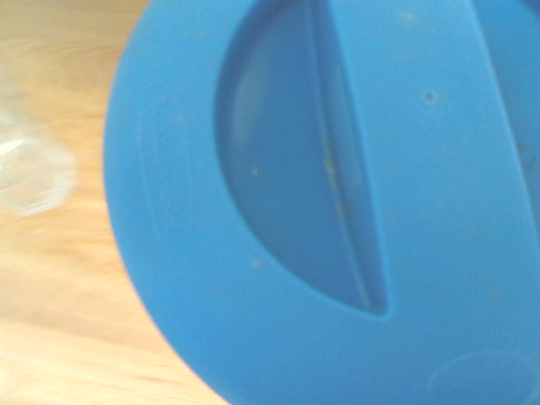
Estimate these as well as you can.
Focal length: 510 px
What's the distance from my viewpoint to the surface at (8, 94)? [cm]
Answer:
About 43.4cm
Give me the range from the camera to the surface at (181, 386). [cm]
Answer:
About 39.3cm
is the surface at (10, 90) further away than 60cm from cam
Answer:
No
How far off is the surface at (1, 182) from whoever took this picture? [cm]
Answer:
About 41.7cm
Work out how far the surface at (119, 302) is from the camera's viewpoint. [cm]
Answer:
About 40.5cm
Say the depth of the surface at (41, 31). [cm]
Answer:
About 44.8cm
